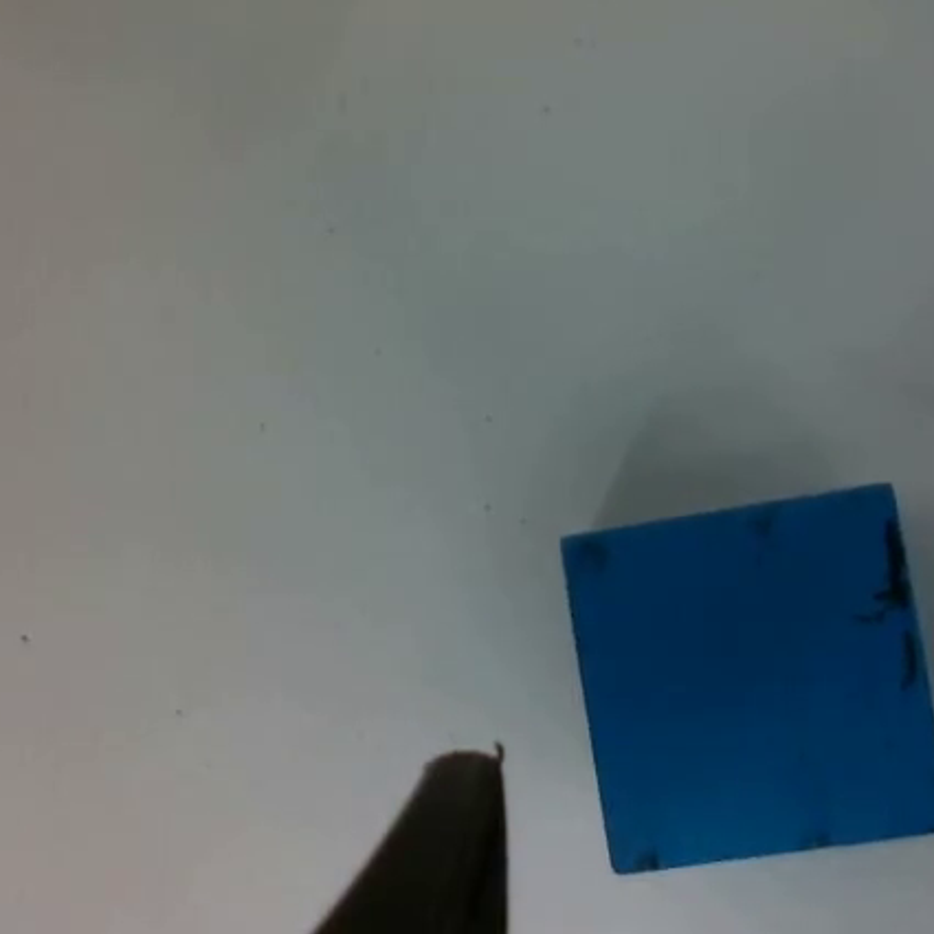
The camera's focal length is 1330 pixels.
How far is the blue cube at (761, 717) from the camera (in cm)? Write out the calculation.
True size ≈ 4.9 cm
Edge pixels: (726, 510), (784, 852)
Size in the image = √((784 - 726)² + (852 - 510)²) = 347 px
Distance from the camera = focal length × true size / size in the image = 1330 × 4.9 / 347 = 18.8 cm
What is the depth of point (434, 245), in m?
0.251
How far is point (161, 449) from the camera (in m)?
0.254
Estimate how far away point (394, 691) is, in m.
0.247
